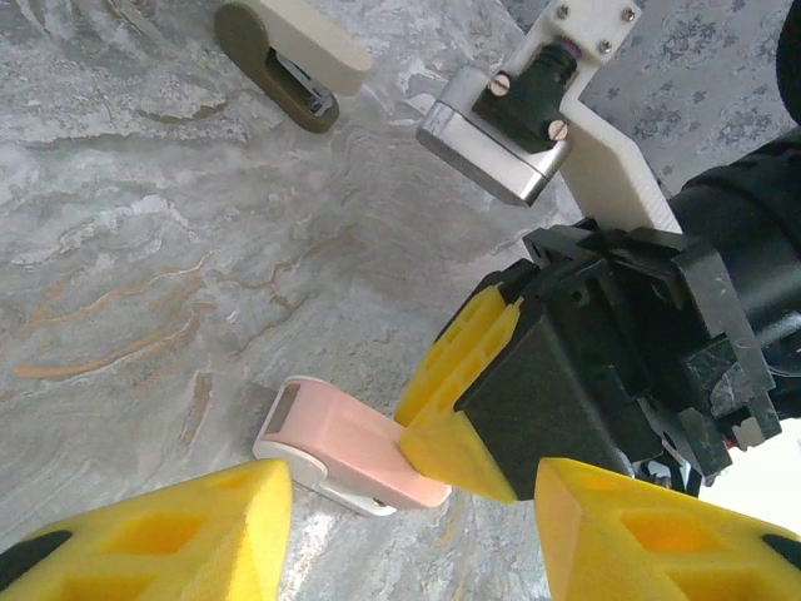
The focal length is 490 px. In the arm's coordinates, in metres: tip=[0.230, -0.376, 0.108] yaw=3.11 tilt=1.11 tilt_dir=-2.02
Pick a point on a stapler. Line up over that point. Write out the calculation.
Stapler: at (338, 445)
Where the gripper would land: (235, 521)
Gap right in the picture ≈ 0.018 m
Gap up in the picture ≈ 0.022 m
Picture right, in the arm's axes = (cos(yaw), sin(yaw)) = (cos(3.11), sin(3.11)) = (-1.000, 0.032)
Picture up, in the arm's axes = (-sin(yaw), cos(yaw)) = (-0.032, -1.000)
Move = gap right × picture right + gap up × picture up = 0.018 × (-1.000, 0.032) + 0.022 × (-0.032, -1.000) = (-0.019, -0.021) m
Goal = tip + move = (0.230, -0.376) + (-0.019, -0.021) = (0.211, -0.397) m
Distance to move = √((-0.019)² + (-0.021)²) = 0.028 m
Lined up already (within 0.02 m)? 0.028 ≥ 0.02, so no
